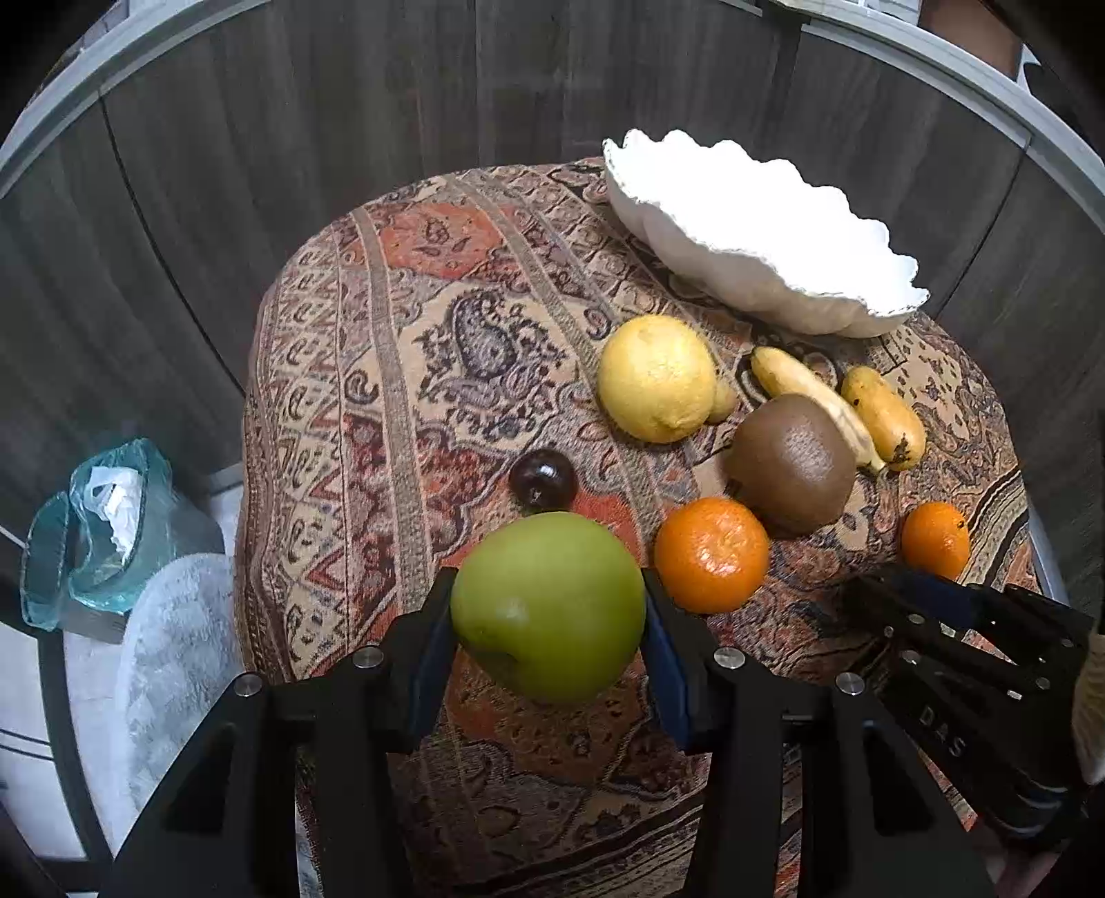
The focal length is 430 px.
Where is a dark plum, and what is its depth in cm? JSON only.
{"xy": [542, 478], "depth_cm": 16.5}
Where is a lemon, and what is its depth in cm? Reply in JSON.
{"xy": [655, 380], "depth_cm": 16.4}
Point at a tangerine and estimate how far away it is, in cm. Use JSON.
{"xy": [711, 553], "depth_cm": 14.0}
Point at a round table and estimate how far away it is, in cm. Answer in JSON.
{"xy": [385, 387], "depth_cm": 20.7}
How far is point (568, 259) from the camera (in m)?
0.28
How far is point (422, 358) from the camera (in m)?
0.22
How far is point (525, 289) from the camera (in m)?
0.26
